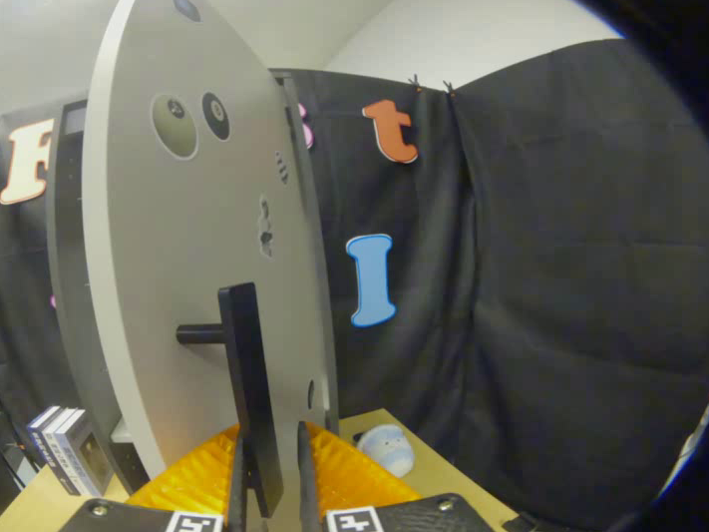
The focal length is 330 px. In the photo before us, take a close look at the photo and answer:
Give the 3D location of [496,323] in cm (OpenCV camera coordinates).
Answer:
(51.2, 21.3, 106.9)

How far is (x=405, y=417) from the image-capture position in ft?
3.561

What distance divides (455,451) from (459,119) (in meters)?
1.574

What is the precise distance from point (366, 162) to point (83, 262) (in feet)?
2.728

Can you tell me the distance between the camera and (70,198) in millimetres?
346

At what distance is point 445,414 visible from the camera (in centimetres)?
116.8

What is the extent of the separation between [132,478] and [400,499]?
0.565m

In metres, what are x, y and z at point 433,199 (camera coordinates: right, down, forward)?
(0.279, -0.263, 1.091)

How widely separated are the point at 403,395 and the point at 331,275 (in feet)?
1.844

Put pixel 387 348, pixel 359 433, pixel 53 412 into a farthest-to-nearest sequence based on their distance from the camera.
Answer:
pixel 387 348, pixel 359 433, pixel 53 412

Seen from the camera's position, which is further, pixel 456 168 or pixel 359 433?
pixel 456 168

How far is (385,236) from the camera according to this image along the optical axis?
100.7cm

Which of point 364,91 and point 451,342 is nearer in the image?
point 364,91

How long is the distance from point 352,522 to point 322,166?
94.5cm

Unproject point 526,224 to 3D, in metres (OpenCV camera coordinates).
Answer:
(0.574, -0.168, 0.969)

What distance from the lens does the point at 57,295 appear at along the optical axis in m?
0.289

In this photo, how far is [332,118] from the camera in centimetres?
92.5

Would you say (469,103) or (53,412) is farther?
(469,103)

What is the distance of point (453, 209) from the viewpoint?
1.100 m

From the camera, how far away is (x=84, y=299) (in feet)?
1.194

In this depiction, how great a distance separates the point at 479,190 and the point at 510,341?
608 mm

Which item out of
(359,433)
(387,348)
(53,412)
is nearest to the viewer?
(53,412)

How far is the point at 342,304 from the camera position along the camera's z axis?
0.952 metres
